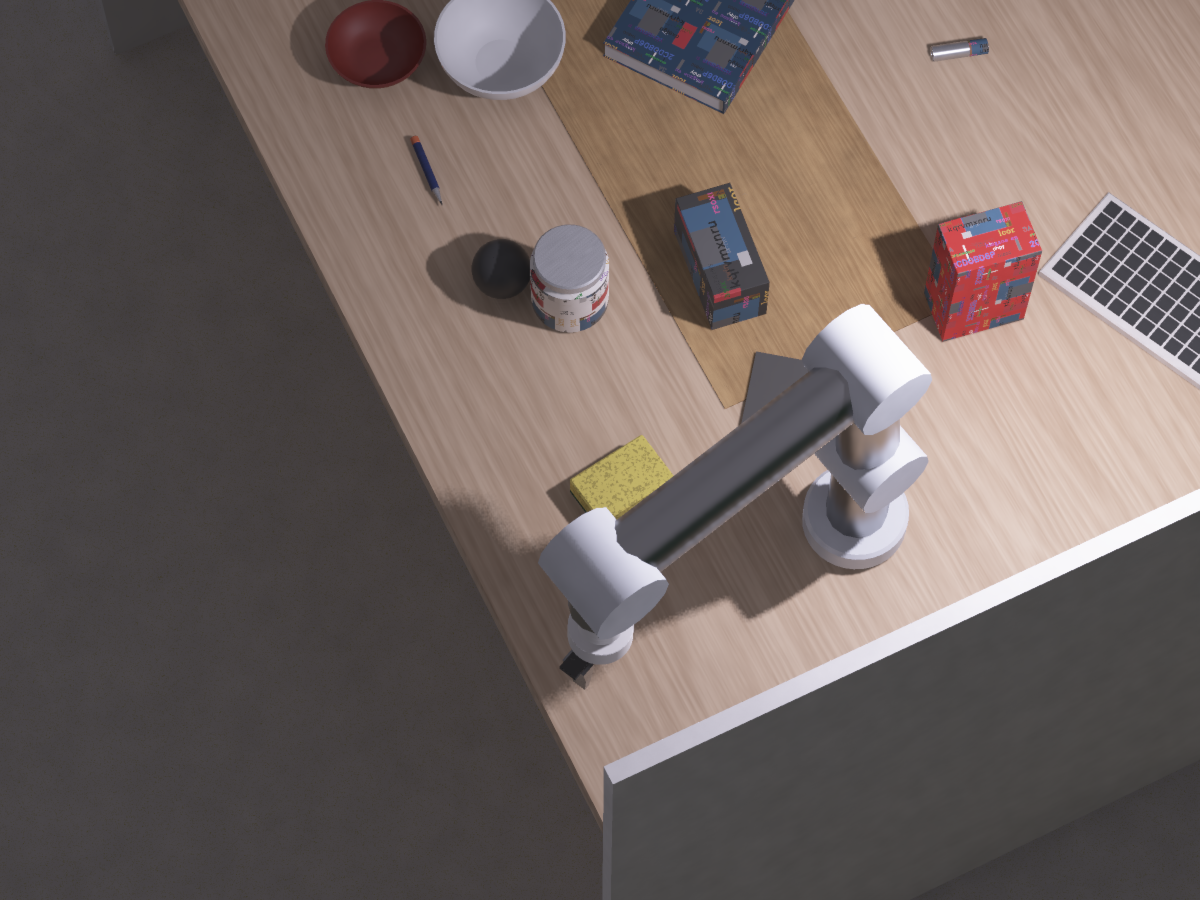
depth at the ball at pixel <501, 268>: 11.7 feet
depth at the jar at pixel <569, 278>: 11.6 feet
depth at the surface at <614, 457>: 11.5 feet
